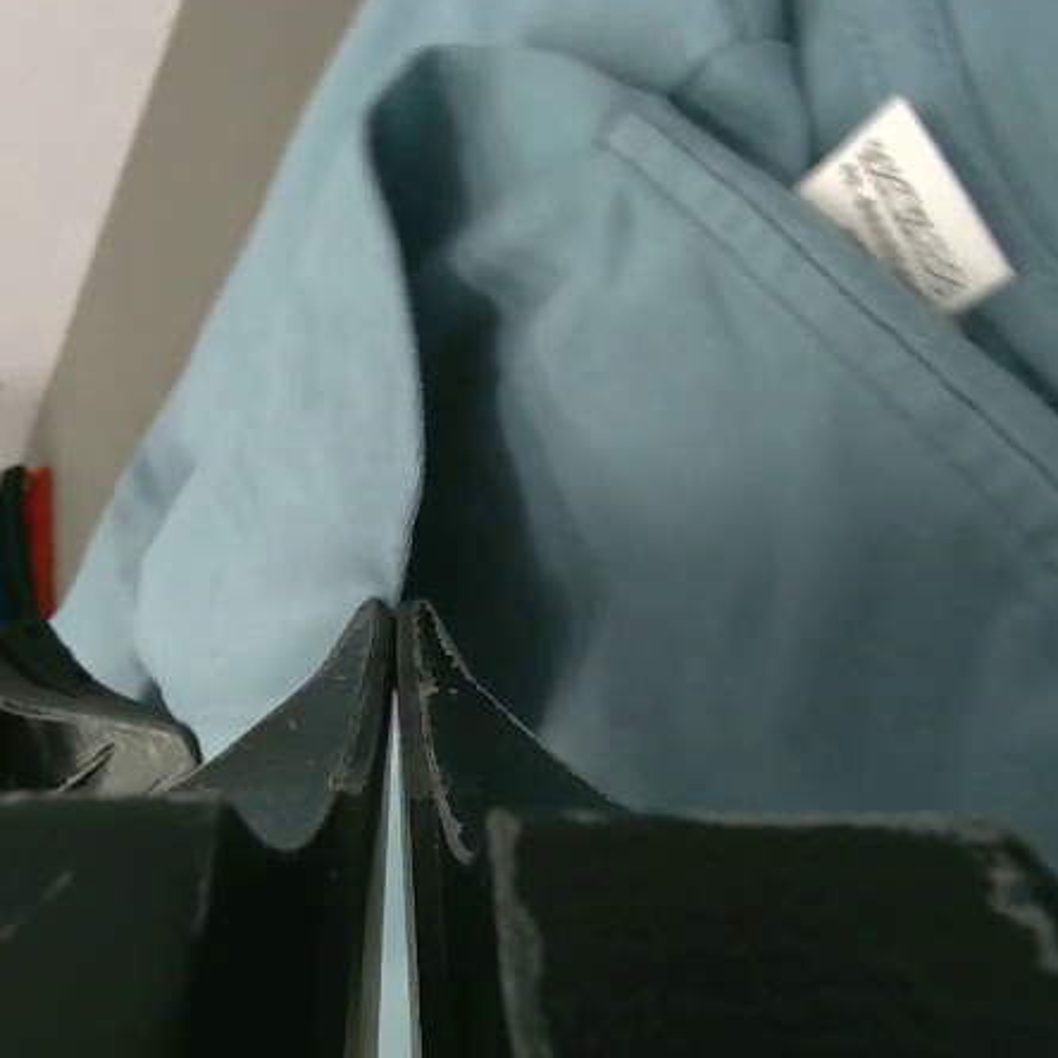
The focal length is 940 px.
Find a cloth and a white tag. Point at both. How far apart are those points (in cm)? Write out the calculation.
Cloth: at (730, 582), depth ≈ 12.3 cm
White tag: at (909, 206), depth ≈ 10.4 cm
Offset across the image ≈ 4.6 cm
Depth offset = 12.3 − 10.4 = 1.9 cm
Straight-line distance = √(offset across the image² + depth offset²) = √(4.6² + 1.9²) = 5.0 cm
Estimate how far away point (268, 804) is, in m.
0.073
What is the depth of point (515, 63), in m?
0.144
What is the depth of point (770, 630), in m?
0.118
